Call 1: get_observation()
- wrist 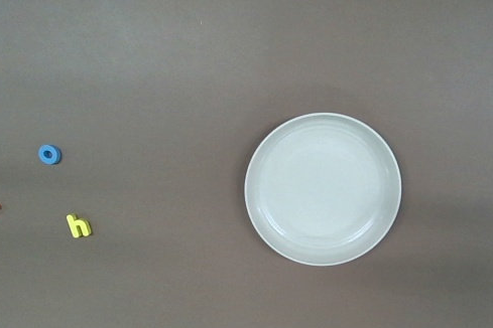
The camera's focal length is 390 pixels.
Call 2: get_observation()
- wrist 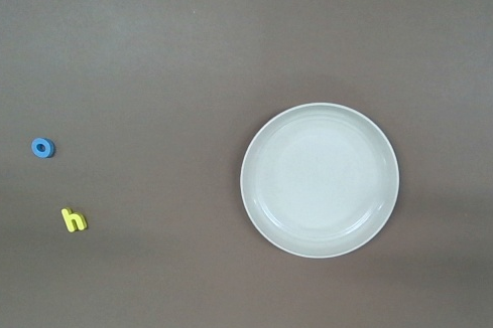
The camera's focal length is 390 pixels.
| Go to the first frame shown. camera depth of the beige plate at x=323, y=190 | 51.5 cm |
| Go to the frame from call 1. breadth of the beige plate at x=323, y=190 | 20.0 cm |
